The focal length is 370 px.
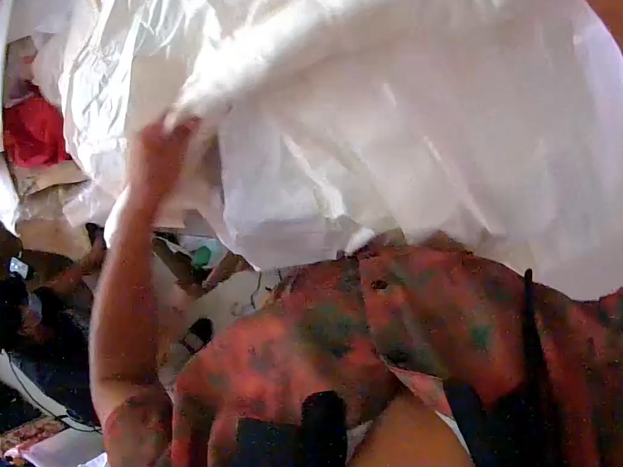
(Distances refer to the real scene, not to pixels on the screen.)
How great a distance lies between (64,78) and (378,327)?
57.3 cm

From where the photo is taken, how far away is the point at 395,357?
0.234m

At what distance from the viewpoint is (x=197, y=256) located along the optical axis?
46.18 inches

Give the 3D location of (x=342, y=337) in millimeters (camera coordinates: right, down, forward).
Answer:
(23, 77, 266)

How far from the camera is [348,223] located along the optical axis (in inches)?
15.98

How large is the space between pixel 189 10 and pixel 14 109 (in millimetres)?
558

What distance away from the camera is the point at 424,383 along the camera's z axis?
0.203 meters

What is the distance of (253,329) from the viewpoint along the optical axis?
1.027 feet

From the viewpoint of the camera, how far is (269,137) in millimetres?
401

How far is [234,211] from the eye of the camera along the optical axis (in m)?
0.438

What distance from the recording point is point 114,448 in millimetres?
275

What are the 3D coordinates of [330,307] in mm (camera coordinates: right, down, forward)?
(15, 61, 300)

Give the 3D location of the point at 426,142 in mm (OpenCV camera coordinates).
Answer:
(122, -94, 370)

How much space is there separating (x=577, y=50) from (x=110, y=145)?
0.648 metres

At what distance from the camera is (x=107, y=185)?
0.540 m
